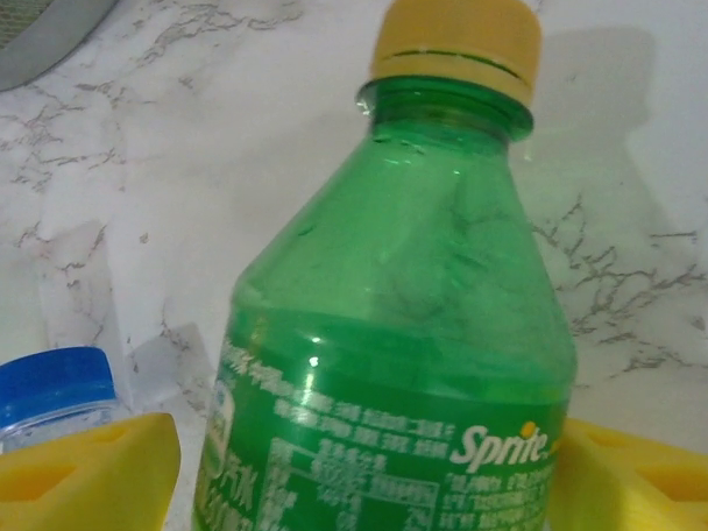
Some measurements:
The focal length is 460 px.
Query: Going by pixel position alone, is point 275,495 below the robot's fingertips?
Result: yes
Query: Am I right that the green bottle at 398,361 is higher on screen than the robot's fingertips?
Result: yes
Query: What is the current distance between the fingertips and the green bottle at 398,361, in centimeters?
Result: 4.2
